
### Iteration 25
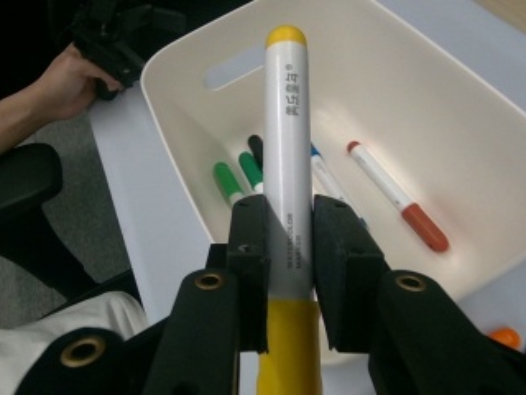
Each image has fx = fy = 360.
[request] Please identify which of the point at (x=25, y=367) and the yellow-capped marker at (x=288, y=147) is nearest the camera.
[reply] The yellow-capped marker at (x=288, y=147)

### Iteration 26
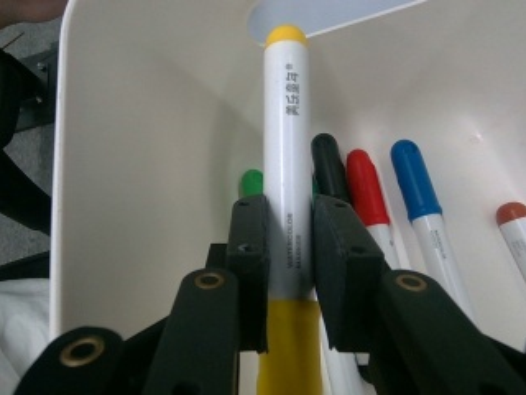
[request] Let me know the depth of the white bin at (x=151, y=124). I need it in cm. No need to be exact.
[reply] 13 centimetres
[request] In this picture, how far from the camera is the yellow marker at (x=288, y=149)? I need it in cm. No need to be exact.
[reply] 10 centimetres

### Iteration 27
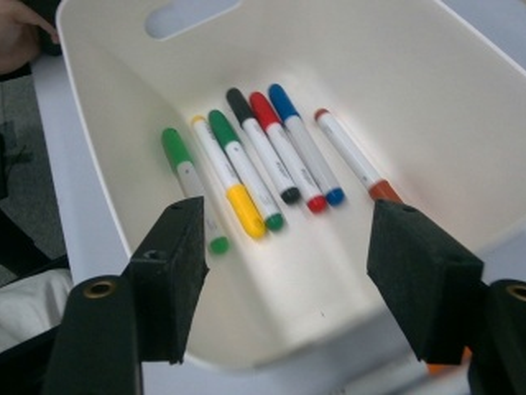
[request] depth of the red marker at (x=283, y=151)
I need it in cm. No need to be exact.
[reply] 30 centimetres
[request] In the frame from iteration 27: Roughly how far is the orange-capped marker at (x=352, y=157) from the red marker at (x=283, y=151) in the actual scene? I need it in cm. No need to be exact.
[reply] 6 centimetres
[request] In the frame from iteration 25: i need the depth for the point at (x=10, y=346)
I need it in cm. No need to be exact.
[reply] 37 centimetres
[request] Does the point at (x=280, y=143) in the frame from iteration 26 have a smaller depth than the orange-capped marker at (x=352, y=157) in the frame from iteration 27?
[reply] Yes
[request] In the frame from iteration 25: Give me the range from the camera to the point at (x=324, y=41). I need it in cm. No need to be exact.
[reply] 33 centimetres
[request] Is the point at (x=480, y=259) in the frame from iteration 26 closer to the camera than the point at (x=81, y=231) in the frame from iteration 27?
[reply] Yes
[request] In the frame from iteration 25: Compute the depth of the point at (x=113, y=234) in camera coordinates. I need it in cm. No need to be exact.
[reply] 121 centimetres
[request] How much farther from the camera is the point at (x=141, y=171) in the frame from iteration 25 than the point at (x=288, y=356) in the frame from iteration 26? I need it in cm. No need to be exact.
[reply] 33 centimetres
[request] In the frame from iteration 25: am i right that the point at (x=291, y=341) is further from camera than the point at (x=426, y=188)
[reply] No
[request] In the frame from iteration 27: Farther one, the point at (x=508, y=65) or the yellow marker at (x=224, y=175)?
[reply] The yellow marker at (x=224, y=175)
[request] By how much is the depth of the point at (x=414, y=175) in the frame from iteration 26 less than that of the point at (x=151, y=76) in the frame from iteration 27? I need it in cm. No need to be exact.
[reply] 11 centimetres
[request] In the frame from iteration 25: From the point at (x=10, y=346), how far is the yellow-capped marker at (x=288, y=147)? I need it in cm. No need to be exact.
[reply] 42 centimetres
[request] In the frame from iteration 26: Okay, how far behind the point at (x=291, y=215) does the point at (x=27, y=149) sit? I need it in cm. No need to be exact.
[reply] 105 centimetres
